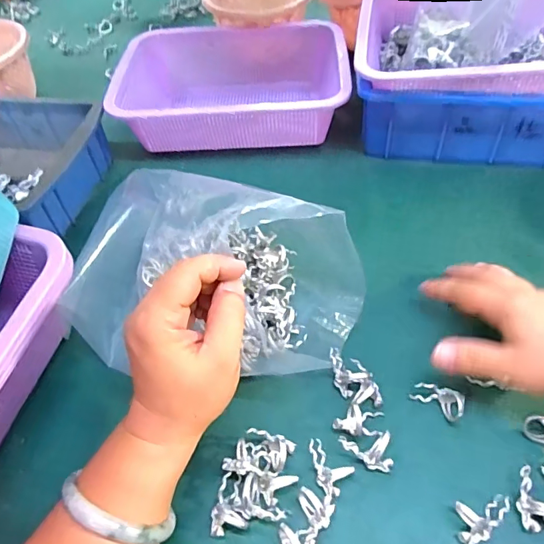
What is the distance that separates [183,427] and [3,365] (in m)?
0.13

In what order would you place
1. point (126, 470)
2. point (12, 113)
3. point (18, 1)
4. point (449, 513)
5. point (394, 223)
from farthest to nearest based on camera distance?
point (18, 1)
point (12, 113)
point (394, 223)
point (449, 513)
point (126, 470)

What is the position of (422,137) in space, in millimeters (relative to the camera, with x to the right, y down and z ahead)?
(159, -143, 491)

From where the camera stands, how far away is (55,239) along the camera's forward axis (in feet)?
1.14

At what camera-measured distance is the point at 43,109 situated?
523 millimetres

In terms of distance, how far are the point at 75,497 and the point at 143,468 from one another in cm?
3.7

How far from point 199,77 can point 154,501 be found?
52.8 centimetres

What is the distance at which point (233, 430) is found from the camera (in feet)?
1.11

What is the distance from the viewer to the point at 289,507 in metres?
0.30

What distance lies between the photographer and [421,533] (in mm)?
290

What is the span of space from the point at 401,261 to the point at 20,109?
0.45 metres

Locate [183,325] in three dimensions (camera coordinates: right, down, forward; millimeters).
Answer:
(-51, 31, 266)

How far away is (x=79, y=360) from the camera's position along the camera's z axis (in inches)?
15.22

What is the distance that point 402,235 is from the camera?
448 mm

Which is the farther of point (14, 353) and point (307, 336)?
point (307, 336)

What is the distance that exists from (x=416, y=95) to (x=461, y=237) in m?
0.15

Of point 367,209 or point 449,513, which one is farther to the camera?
point 367,209

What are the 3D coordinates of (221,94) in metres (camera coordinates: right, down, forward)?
(-0.068, -0.240, 0.626)

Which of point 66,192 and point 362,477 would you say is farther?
point 66,192

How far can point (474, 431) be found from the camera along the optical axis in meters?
0.33

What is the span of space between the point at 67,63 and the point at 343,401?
0.66 m

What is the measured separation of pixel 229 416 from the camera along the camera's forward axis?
344 mm

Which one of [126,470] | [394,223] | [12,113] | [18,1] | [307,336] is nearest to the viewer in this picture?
[126,470]
